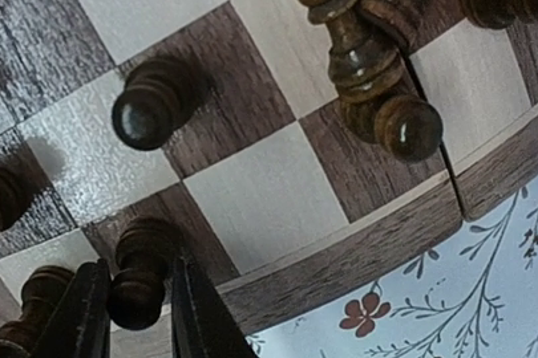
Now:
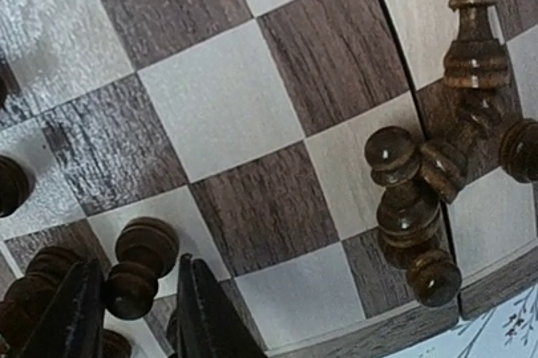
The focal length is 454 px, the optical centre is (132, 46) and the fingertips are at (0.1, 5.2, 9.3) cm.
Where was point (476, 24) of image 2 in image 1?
out of view
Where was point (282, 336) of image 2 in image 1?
[254, 255]
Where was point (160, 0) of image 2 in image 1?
out of view
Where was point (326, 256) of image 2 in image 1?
[285, 143]
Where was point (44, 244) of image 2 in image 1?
out of view
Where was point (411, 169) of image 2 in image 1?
out of view
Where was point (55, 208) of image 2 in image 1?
out of view
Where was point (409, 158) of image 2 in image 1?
out of view
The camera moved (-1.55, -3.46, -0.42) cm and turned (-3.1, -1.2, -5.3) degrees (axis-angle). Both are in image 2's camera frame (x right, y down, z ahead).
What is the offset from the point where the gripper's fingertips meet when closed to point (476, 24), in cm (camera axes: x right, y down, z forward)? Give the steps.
Match in image 1: out of view, so can't triangulate
Depth by eye ≈ 7.7 cm
Right of the camera ≈ 7.2 cm
Down from the camera ≈ -0.5 cm
From the fingertips = (right, down, depth) − fingertips = (7.2, -0.5, 7.7) − (0.1, 5.2, 9.3) = (7.1, -5.7, -1.6) cm
Between the fingers? no
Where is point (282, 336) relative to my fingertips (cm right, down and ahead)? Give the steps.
Match in image 1: (254, 255)
Lens distortion: too large to triangulate
Depth by eye ≈ 10.6 cm
Right of the camera ≈ 4.3 cm
Down from the camera ≈ 8.2 cm
From the fingertips = (right, down, depth) − fingertips = (4.3, 8.2, 10.6) − (0.1, 5.2, 9.3) = (4.2, 3.0, 1.3) cm
Between the fingers? no
